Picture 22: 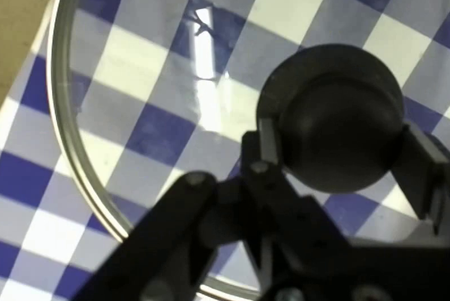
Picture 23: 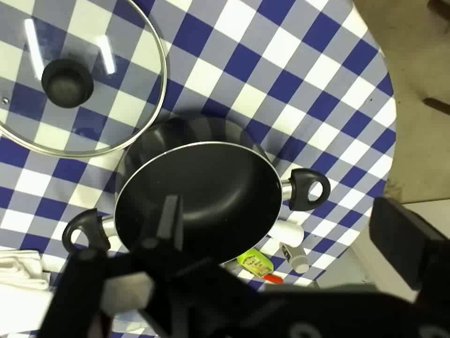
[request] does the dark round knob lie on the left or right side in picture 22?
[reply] Right.
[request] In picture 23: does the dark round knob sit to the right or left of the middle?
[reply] Left.
